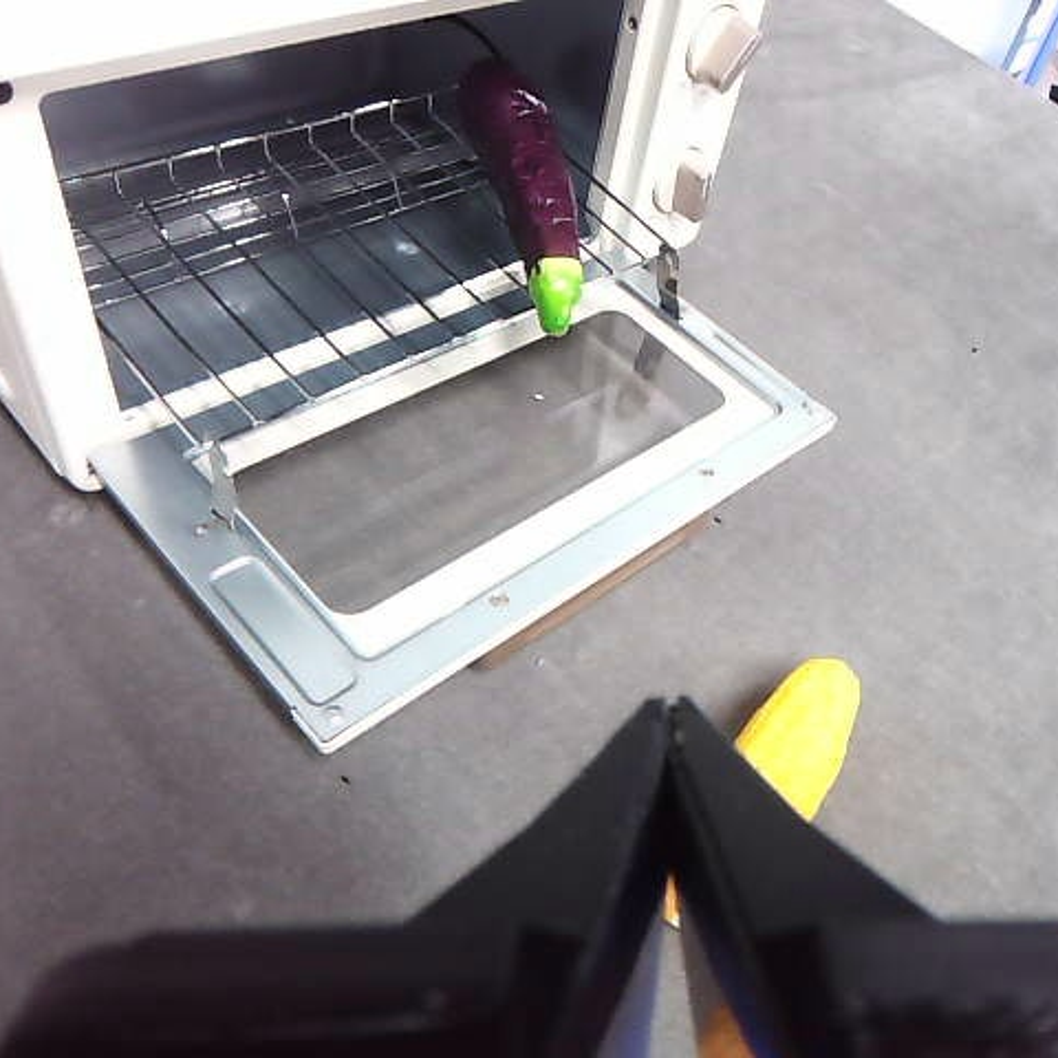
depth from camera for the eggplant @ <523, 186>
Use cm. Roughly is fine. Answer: About 46 centimeters from the camera.
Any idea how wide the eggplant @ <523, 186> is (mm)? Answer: About 33 millimeters across.
